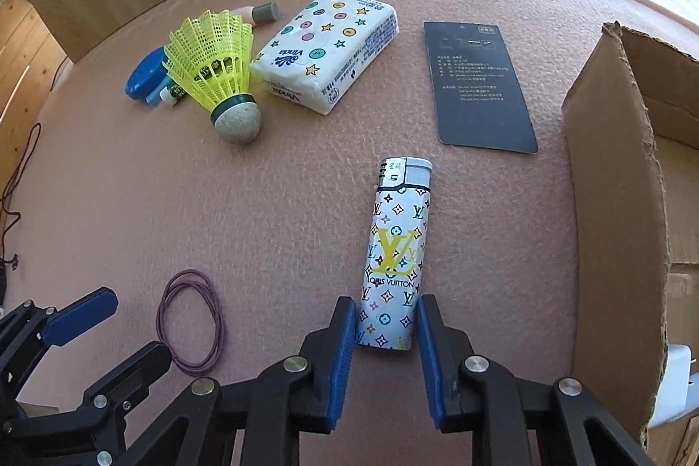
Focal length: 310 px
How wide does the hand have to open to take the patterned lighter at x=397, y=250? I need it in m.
0.022 metres
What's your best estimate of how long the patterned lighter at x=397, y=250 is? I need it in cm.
7.9 centimetres
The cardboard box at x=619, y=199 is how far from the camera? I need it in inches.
3.3 inches
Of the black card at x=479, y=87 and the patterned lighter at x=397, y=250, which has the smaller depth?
the patterned lighter
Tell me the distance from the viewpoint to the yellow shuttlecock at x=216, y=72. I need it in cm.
13.4 centimetres
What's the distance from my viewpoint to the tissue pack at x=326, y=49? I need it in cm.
13.3 centimetres
